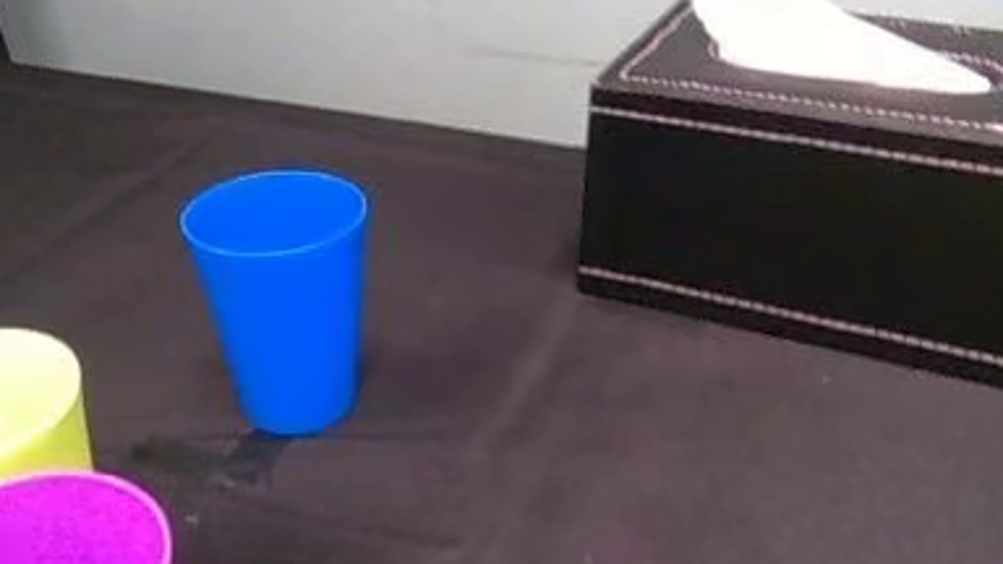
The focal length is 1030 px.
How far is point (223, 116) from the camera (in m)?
0.640
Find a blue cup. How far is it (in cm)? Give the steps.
Position in the image: (265, 233)
Endpoints: (274, 173), (274, 432)
Span in pixels = 432 − 173 = 259 px
Actual span ≈ 9.6 cm
Distance = focal length × actual span ÷ span in pixels = 1030 × 9.6 ÷ 259 = 38.2 cm
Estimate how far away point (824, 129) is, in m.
0.367
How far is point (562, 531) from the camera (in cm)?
34.0
